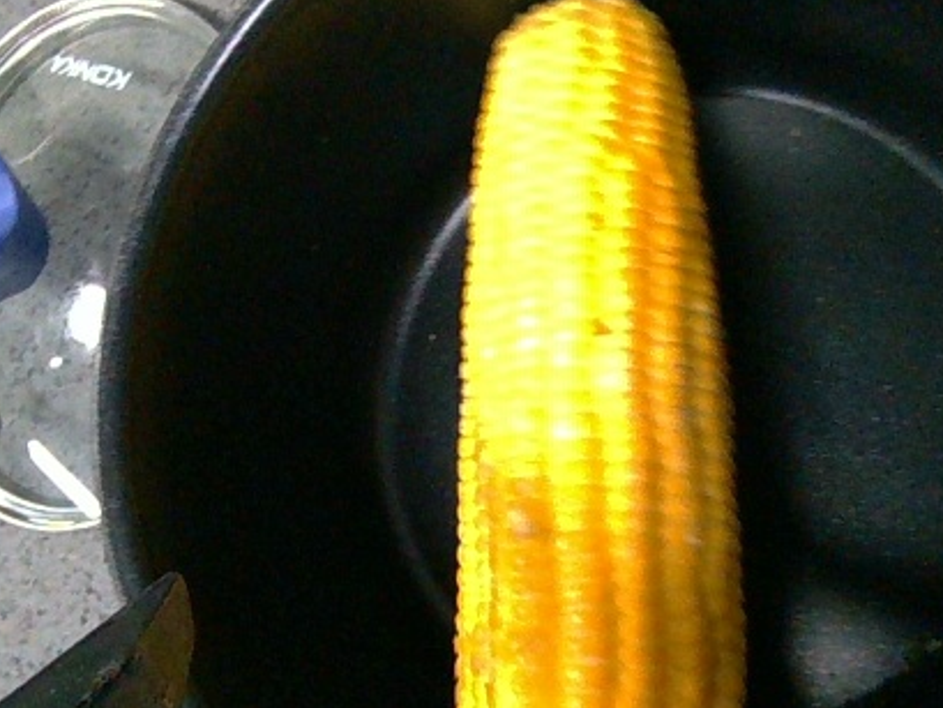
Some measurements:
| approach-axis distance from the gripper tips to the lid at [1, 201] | 156 mm |
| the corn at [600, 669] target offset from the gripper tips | Right: 12 mm, then down: 45 mm, then forward: 31 mm |
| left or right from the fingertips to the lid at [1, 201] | Left |
